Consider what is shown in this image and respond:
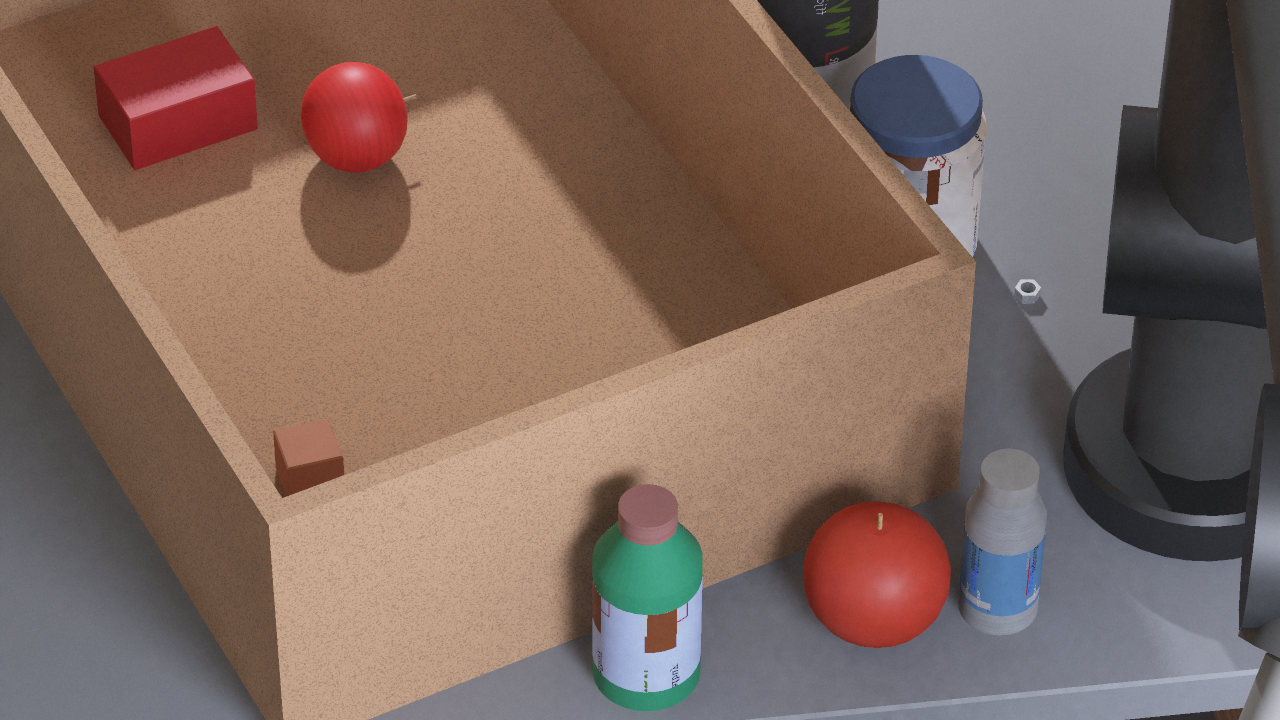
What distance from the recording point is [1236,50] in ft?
6.755

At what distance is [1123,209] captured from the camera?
2.327 m

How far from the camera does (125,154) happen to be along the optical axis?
2.672 metres

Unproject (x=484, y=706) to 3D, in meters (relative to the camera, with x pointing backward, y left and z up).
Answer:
(-2.385, 0.080, -0.179)

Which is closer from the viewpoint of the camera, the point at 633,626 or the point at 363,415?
the point at 633,626

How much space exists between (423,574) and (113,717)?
187 millimetres

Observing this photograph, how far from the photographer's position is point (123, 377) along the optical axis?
2.407m

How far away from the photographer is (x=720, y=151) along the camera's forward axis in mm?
2607

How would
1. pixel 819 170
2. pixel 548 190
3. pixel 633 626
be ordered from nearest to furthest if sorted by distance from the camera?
1. pixel 633 626
2. pixel 819 170
3. pixel 548 190

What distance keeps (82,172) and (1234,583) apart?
711 millimetres

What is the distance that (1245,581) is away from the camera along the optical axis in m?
1.988

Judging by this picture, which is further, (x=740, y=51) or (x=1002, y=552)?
(x=740, y=51)

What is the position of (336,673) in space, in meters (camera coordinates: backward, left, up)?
(-2.341, 0.154, -0.159)

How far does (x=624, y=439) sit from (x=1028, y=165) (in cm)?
44.6

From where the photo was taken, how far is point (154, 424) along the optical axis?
2380mm

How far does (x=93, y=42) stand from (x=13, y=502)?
1.224 feet

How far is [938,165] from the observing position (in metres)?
2.539

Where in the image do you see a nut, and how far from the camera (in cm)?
(1027, 287), 260.4 cm
